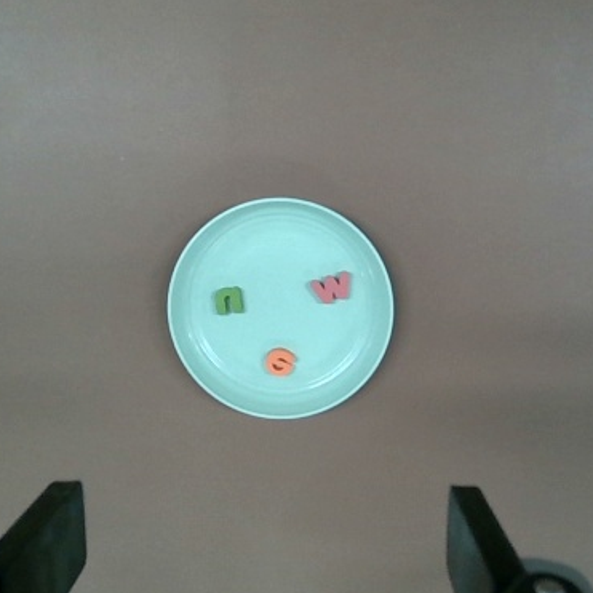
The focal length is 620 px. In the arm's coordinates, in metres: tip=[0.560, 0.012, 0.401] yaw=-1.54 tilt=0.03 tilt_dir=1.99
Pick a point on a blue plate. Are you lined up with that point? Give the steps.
Blue plate: pixel (282, 294)
Spot straight below the gripper: (308, 284)
Gap right in the image ≈ -0.024 m
Gap up in the image ≈ -0.010 m
Image right, in the arm's axes = (cos(yaw), sin(yaw)) = (cos(-1.54), sin(-1.54)) = (0.031, -1.000)
Image up, in the arm's axes = (-sin(yaw), cos(yaw)) = (1.000, 0.031)
Move = gap right * image right + gap up * image up = -0.024 * (0.031, -1.000) + (-0.010) * (1.000, 0.031) = (-0.011, 0.024) m
Goal = tip + move = (0.560, 0.012) + (-0.011, 0.024) = (0.549, 0.036) m
Length of the move = sqrt((-0.011)^2 + 0.024^2) = 0.026 m
Lined up (within 0.02 m)? 0.026 >= 0.02, so no
